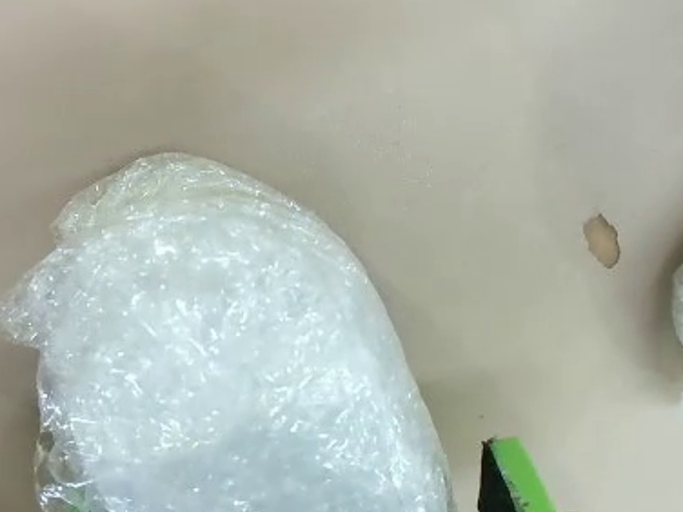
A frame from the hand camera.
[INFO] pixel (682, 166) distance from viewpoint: 175 millimetres
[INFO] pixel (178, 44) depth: 151 millimetres
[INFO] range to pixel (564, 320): 179 millimetres
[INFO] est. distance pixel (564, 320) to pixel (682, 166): 58 millimetres
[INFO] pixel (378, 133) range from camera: 162 millimetres
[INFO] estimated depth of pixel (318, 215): 164 millimetres
